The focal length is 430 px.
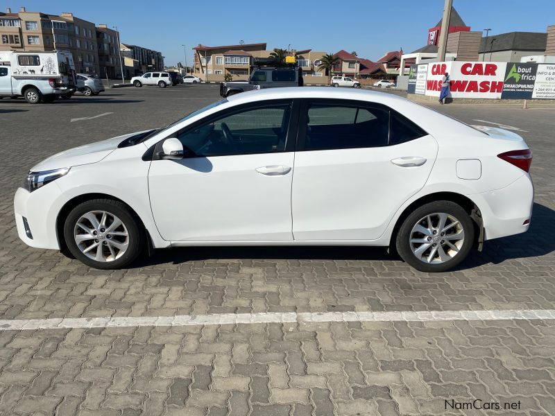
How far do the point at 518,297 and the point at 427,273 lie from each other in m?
0.76

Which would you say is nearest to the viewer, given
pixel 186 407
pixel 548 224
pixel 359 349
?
pixel 186 407

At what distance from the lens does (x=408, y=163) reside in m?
3.61

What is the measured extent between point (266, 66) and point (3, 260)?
67.6ft

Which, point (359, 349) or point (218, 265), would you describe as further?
point (218, 265)

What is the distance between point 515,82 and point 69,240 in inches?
1098

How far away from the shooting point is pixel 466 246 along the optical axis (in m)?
3.83

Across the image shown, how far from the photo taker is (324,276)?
389cm

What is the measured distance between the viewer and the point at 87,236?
378cm

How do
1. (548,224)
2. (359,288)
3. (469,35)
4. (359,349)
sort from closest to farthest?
(359,349)
(359,288)
(548,224)
(469,35)

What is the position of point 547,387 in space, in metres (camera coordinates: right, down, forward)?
(1.58, 1.06, 2.50)

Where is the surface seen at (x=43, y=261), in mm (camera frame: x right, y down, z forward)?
(-2283, 524, 4148)

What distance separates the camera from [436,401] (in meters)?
2.41

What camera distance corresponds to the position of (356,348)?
287 centimetres

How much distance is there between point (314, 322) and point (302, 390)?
72cm

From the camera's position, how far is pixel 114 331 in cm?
303

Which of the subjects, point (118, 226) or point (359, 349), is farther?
point (118, 226)

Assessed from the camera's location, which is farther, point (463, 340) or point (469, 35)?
point (469, 35)

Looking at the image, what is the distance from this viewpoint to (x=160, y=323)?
3139mm

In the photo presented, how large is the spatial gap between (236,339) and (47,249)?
2333mm

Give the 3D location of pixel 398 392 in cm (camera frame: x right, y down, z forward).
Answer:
(70, 107, 248)

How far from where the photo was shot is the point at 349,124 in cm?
393

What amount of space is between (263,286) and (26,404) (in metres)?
1.88
